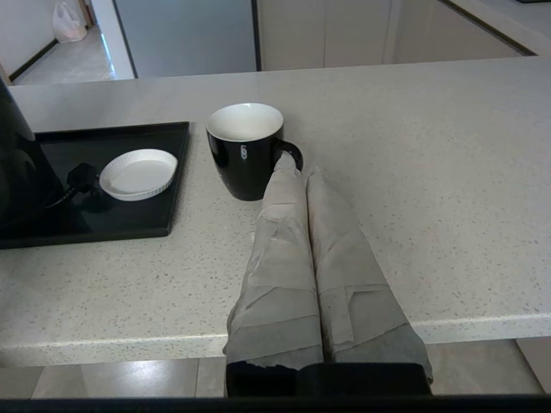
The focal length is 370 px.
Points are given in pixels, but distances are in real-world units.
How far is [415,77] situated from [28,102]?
0.662 metres

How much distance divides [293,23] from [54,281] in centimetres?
156.4

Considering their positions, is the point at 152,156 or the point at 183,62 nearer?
the point at 152,156

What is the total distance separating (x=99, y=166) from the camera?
48.0 cm

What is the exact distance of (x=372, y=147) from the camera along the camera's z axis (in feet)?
1.601

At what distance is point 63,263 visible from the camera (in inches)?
14.18

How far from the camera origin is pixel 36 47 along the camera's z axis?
11.569ft

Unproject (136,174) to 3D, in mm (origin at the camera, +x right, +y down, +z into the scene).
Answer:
(-171, -40, 456)

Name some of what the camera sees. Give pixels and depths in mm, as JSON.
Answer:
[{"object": "black plug", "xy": [81, 174], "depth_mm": 449}, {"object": "cup", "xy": [247, 152], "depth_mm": 371}]

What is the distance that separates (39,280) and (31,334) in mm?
58

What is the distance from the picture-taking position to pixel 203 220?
15.65 inches

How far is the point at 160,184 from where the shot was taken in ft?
1.436

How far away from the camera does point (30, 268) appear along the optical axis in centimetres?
35.8

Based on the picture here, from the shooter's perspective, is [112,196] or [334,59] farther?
[334,59]

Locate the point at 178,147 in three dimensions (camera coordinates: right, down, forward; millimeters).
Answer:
(-130, -79, 500)

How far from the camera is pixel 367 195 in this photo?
0.421 meters

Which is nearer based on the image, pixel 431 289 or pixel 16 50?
pixel 431 289

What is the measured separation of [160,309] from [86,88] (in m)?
0.507
